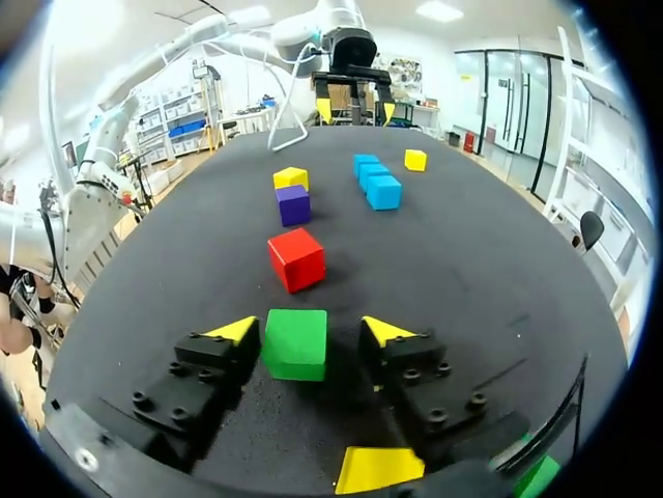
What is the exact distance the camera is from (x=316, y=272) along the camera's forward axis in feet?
0.503

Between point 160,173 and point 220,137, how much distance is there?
170.8 centimetres

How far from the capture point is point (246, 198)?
274 mm

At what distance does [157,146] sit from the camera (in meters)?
3.516

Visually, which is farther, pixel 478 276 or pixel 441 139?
pixel 441 139

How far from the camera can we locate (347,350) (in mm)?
116

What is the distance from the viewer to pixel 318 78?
28.3cm

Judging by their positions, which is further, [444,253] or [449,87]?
[449,87]

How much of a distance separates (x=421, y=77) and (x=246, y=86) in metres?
3.612

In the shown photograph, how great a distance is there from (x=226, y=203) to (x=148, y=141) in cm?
331.8

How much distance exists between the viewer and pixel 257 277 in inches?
6.50

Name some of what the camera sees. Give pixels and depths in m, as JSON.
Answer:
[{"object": "green cube", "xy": [295, 343], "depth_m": 0.091}]

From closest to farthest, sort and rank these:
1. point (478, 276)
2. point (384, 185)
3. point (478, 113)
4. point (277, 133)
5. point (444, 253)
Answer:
point (478, 276)
point (444, 253)
point (384, 185)
point (277, 133)
point (478, 113)

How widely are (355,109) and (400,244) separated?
8.784 feet

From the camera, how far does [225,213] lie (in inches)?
9.80

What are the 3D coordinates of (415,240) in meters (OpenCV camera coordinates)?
(0.093, -0.001, 0.192)

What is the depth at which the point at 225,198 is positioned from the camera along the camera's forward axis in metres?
0.281

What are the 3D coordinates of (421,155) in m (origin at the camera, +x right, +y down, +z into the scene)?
(0.177, -0.147, 0.325)
